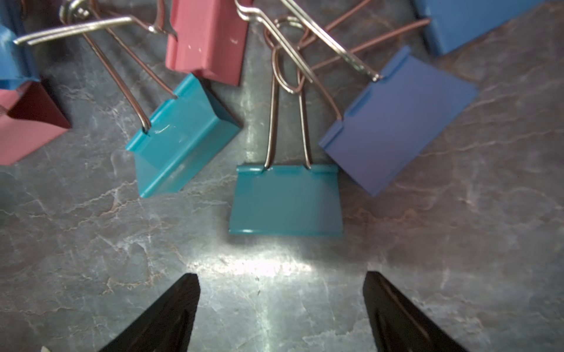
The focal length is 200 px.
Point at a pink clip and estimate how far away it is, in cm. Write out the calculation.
Pixel: (206, 52)
Endpoints: (177, 34), (244, 44)
Size in the image = sqrt((244 - 177)**2 + (44 - 34)**2) = 68 px
True size ~ 3.1 cm
Distance from the camera = focal length * true size / size in the image = 200 * 3.1 / 68 = 9.1 cm
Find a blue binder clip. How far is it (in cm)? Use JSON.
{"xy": [286, 202], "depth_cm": 9.4}
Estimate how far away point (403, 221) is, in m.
0.104
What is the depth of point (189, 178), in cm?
11.1
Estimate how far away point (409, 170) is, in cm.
10.0
